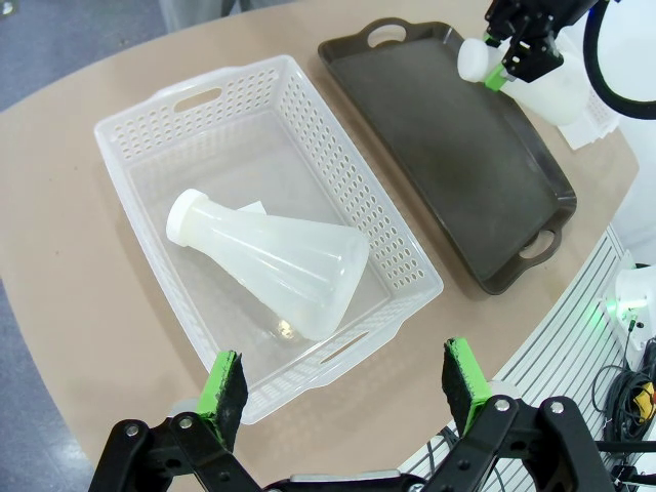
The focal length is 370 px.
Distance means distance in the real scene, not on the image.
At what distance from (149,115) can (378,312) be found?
29.9 cm

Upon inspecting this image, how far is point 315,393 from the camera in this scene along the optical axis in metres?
0.347

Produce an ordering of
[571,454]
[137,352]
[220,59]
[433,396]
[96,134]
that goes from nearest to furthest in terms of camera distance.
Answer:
[571,454], [96,134], [137,352], [433,396], [220,59]

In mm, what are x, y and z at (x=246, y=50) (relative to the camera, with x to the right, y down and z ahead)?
(-106, -262, 431)

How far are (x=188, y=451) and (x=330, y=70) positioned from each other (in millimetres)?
448

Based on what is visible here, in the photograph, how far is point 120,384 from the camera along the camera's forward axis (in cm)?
29.4

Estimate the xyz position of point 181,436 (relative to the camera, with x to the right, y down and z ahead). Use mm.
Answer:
(-39, 49, 85)

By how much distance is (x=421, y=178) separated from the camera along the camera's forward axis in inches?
17.59

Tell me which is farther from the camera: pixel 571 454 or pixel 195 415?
pixel 195 415

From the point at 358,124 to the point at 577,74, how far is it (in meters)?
0.294

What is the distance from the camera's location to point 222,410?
0.103 meters

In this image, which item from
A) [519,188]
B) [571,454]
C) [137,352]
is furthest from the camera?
[519,188]

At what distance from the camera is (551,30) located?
27.6 centimetres

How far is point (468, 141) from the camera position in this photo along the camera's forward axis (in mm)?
491

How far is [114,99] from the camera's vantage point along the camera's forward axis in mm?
362

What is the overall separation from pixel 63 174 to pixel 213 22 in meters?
0.287

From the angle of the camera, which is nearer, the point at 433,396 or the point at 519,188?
the point at 433,396

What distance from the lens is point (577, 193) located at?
556 millimetres

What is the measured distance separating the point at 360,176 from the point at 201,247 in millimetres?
161

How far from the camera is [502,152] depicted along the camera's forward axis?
20.02 inches

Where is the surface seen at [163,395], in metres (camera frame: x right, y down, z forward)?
(-0.153, 0.134, 0.304)

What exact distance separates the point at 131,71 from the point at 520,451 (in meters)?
0.502

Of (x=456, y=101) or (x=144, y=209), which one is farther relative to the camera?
(x=456, y=101)
